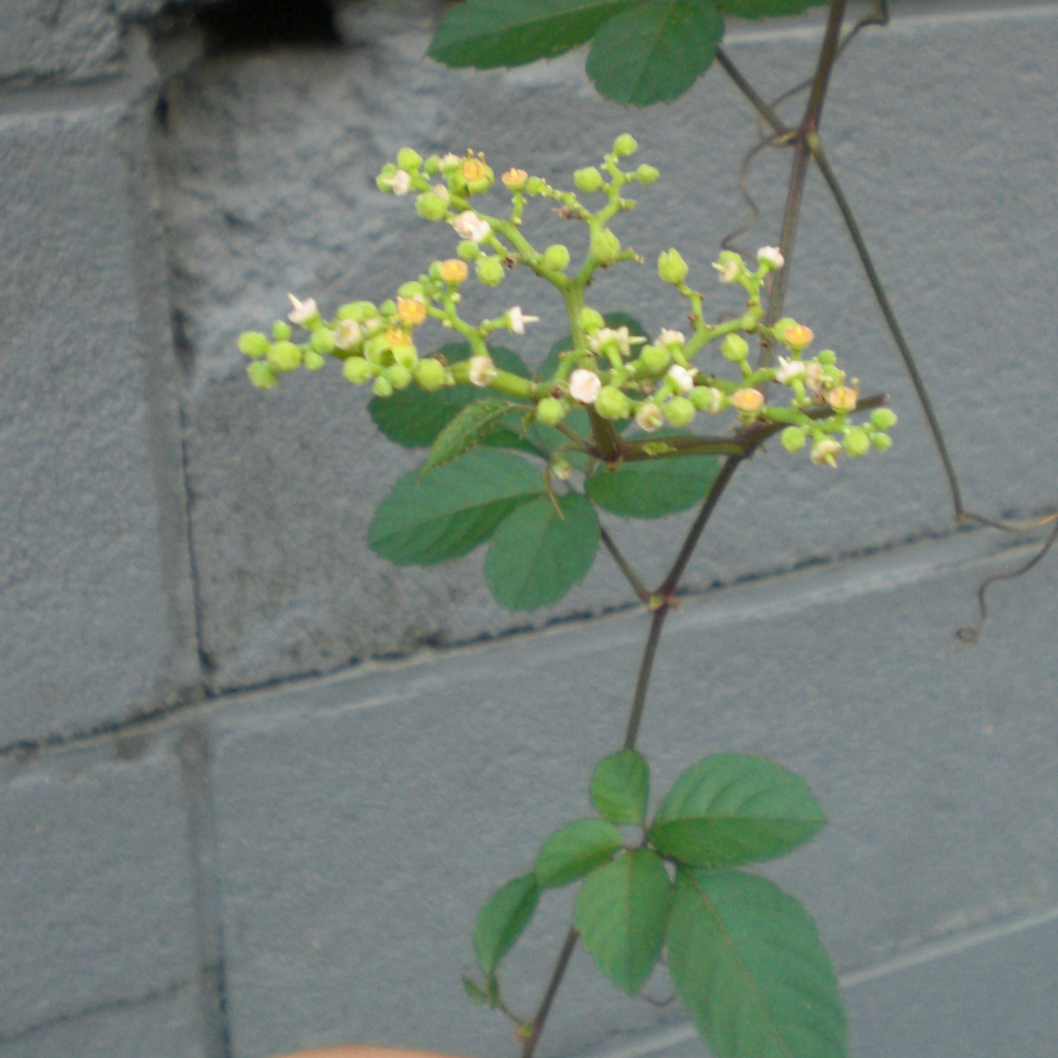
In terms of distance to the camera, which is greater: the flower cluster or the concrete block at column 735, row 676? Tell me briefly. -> I think the concrete block.
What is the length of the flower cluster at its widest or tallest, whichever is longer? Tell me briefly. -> That's around 11.9 cm.
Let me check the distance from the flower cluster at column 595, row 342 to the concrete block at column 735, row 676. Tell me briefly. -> I get 34.5 cm.
